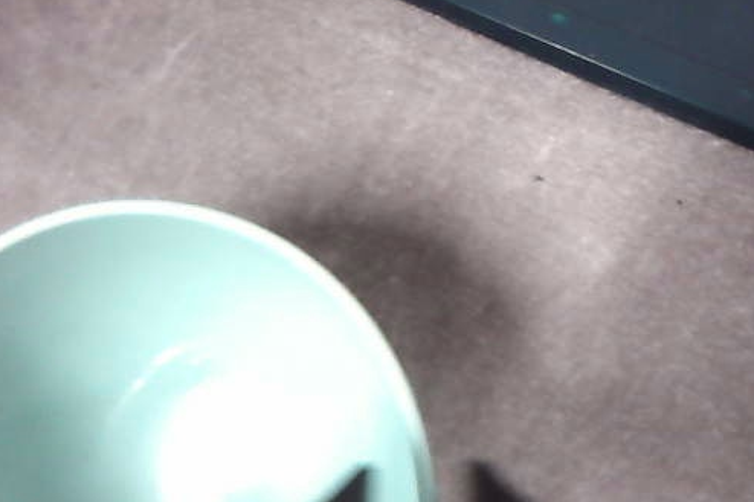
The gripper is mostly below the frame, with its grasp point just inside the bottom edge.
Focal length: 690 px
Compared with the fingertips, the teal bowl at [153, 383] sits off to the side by 6.8 cm to the left.
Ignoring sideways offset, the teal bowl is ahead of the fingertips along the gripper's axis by 5.4 cm.
